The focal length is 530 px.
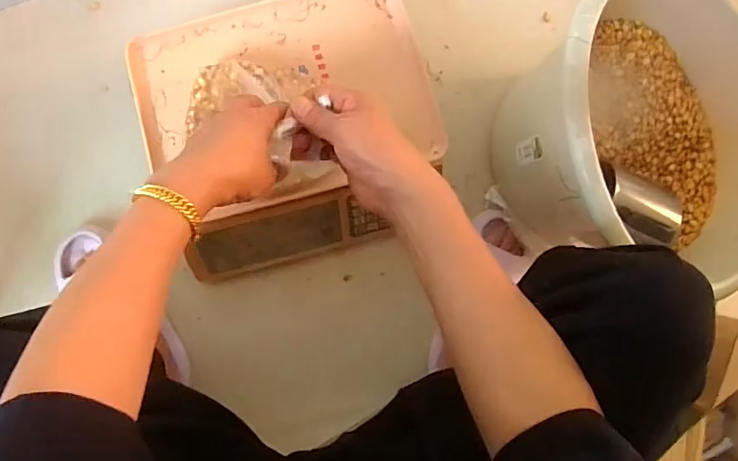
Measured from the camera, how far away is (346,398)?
725 mm

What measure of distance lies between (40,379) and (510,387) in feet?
0.90

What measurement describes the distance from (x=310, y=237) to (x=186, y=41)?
11.13 inches

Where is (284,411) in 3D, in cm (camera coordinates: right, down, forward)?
(-11.0, 25.6, 71.4)

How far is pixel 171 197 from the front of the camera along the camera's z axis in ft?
0.97

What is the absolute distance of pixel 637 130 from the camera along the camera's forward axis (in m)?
0.60

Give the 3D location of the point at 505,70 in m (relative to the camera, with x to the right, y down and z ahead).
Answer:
(0.211, -0.230, 0.748)

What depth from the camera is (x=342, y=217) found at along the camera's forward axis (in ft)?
2.17

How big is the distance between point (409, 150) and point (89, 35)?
0.54 meters

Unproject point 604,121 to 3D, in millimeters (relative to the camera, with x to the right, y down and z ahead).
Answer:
(294, -123, 595)

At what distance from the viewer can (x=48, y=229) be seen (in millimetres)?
639

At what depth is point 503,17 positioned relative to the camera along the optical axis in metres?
0.75

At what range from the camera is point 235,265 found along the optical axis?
0.66 metres

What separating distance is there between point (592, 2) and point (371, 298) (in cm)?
45.9

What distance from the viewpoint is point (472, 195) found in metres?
0.74

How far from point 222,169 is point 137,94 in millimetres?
290

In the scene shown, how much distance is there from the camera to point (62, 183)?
2.117ft
